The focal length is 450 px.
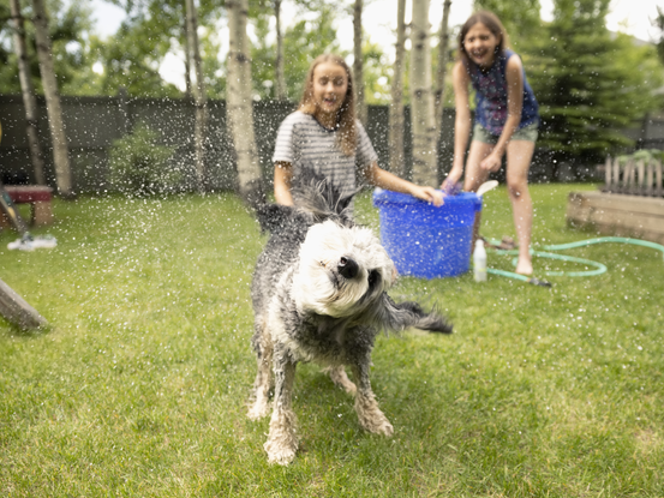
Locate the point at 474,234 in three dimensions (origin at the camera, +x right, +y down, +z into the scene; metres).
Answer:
(1.36, -0.14, 4.22)

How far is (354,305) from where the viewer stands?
1.42m

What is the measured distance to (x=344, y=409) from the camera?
2.24m

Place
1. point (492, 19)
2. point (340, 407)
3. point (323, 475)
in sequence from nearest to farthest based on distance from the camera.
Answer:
point (323, 475) < point (340, 407) < point (492, 19)

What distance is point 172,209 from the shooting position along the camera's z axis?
3.06 metres

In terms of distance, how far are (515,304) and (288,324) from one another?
243cm

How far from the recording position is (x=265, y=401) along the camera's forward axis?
2.22 meters

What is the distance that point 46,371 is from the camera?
2.53m

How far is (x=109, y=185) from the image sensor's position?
9.99 ft

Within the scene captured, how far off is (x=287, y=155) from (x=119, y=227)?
5.25 ft

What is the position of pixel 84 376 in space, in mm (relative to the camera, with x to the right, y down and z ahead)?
(-1325, 683, 2454)

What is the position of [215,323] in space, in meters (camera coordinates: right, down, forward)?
(-0.76, 0.49, 2.96)

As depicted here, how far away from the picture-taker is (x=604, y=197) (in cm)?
461

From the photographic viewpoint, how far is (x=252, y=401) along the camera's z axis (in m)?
2.31

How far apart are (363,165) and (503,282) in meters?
2.11

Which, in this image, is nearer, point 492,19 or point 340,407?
point 340,407

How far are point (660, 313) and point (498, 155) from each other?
1849mm

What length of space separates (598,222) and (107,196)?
4819mm

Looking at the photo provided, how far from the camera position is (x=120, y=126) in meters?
3.11

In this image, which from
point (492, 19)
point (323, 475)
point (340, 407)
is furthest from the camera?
point (492, 19)

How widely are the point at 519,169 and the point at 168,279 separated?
2885mm

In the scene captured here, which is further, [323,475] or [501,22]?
[501,22]
